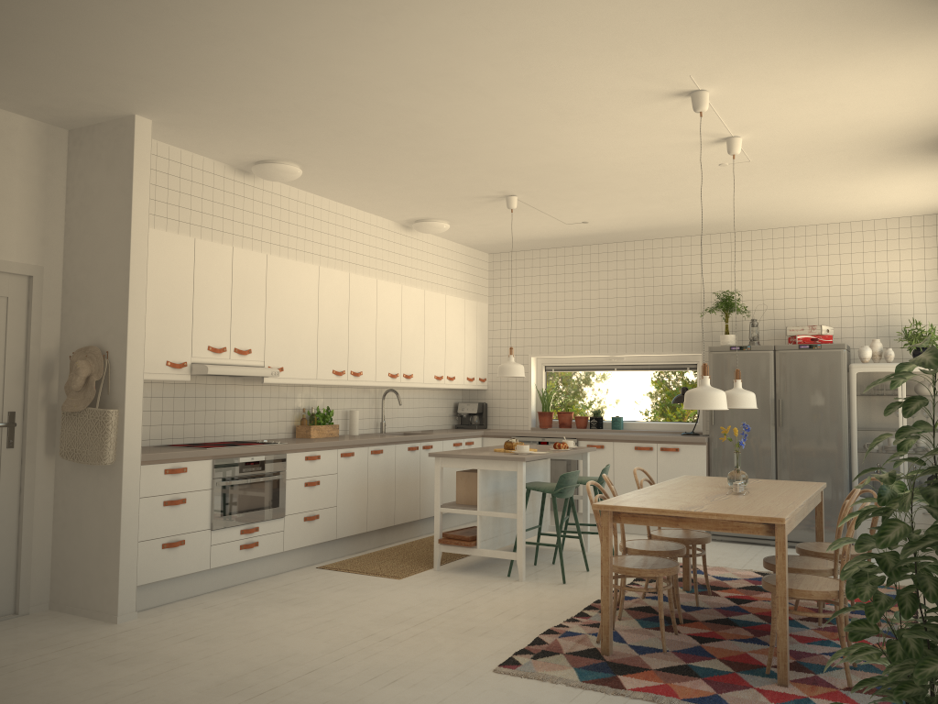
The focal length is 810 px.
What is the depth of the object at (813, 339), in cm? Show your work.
Endpoints: (787, 340), (833, 338)
True size ≈ 40.6 cm
Size in the image = √((833 − 787)² + (340 − 338)²) = 46 px
Distance from the camera = focal length × true size / size in the image = 810 × 40.6 / 46 = 714.9 cm
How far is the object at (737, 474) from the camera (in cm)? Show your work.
Endpoints: (743, 422), (739, 492)
True size ≈ 40.7 cm
Size in the image = √((743 − 739)² + (492 − 422)²) = 70 px
Distance from the camera = focal length × true size / size in the image = 810 × 40.7 / 70 = 471.0 cm
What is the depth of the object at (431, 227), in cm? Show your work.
Endpoints: (412, 224), (449, 228)
True size ≈ 35.0 cm
Size in the image = √((449 − 412)² + (228 − 224)²) = 37 px
Distance from the camera = focal length × true size / size in the image = 810 × 35.0 / 37 = 766.2 cm
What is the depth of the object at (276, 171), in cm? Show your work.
Endpoints: (251, 167), (302, 174)
True size ≈ 36.2 cm
Size in the image = √((302 − 251)² + (174 − 167)²) = 51 px
Distance from the camera = focal length × true size / size in the image = 810 × 36.2 / 51 = 574.9 cm
